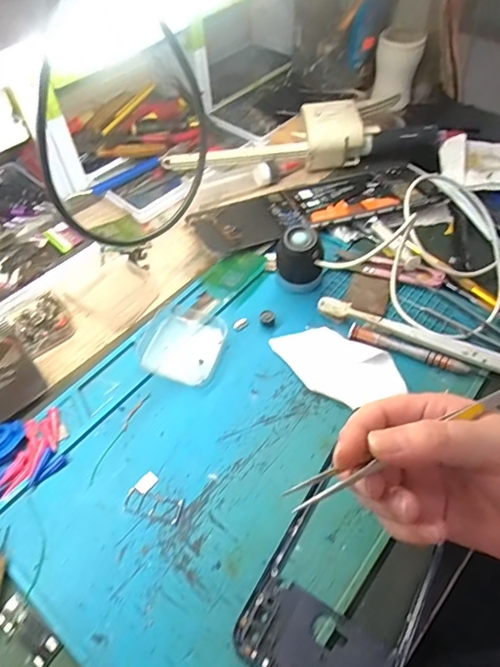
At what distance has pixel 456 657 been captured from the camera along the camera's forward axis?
452 millimetres

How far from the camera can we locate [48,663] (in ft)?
0.862

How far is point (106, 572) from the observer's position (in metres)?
0.289

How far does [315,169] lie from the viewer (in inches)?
21.14

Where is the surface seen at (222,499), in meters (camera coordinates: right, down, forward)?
(-0.019, 0.112, 0.314)

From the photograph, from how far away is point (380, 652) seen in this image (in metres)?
0.259

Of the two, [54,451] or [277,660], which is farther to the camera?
[54,451]

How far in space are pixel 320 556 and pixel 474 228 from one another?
0.347m

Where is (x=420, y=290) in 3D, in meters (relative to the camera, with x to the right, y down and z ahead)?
(0.151, -0.039, 0.416)

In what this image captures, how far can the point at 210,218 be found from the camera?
1.567 ft

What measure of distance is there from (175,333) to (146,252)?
117 millimetres

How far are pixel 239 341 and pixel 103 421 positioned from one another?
124 millimetres

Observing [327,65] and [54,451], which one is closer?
[54,451]

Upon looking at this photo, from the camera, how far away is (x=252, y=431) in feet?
1.125

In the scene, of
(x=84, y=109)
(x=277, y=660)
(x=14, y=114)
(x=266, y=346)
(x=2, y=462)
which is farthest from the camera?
(x=84, y=109)

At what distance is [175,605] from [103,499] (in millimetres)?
83

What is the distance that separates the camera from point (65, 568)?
29.1cm

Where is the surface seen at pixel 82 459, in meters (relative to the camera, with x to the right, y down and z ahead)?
(-0.120, 0.090, 0.333)

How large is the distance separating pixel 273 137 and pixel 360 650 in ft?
1.678

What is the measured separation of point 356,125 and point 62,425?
41.7 cm

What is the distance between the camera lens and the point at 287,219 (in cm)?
46.0

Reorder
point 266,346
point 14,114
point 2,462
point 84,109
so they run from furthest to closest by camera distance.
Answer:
point 84,109 → point 14,114 → point 266,346 → point 2,462

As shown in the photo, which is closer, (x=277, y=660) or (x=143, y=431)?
(x=277, y=660)
